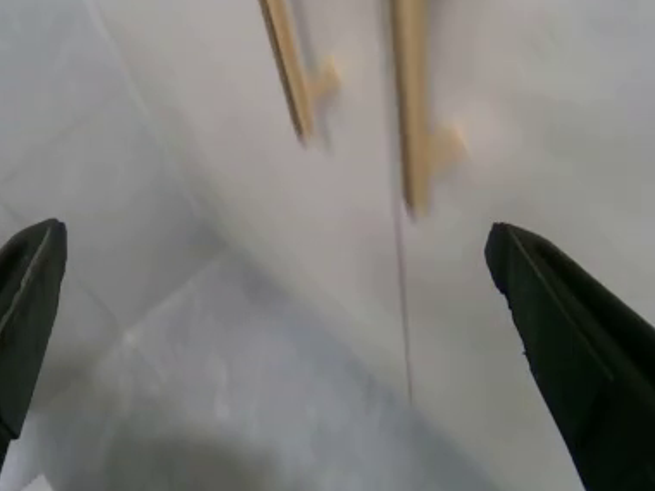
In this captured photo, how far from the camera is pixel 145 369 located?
2.874 ft

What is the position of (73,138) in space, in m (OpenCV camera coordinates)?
(-0.309, -0.131, 0.651)

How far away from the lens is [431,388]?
1.890ft

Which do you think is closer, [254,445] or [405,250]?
[405,250]

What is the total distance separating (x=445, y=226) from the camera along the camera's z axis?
1.093 ft

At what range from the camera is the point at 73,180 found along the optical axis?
683 millimetres

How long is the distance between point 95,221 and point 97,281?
10.9 centimetres

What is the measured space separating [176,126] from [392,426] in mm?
471

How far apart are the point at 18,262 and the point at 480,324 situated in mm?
340

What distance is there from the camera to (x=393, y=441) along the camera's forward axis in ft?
2.463

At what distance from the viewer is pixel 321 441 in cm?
76.7

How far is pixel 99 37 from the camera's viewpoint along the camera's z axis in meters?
0.583

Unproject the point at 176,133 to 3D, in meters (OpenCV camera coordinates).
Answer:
(-0.177, -0.132, 0.645)

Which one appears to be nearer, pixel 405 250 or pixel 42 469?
pixel 405 250

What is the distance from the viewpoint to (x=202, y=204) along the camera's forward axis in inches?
31.65

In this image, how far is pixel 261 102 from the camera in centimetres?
40.7

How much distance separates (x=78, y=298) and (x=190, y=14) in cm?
53.9

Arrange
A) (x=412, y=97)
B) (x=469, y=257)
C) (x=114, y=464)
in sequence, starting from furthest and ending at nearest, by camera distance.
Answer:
(x=114, y=464) > (x=469, y=257) > (x=412, y=97)

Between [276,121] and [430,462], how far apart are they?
0.508m

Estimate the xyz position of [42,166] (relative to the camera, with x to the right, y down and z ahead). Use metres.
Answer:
(-0.344, -0.097, 0.641)

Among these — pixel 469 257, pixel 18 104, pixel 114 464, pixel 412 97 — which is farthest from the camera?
pixel 114 464

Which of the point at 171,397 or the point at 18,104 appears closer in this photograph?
the point at 18,104

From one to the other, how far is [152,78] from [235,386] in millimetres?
469
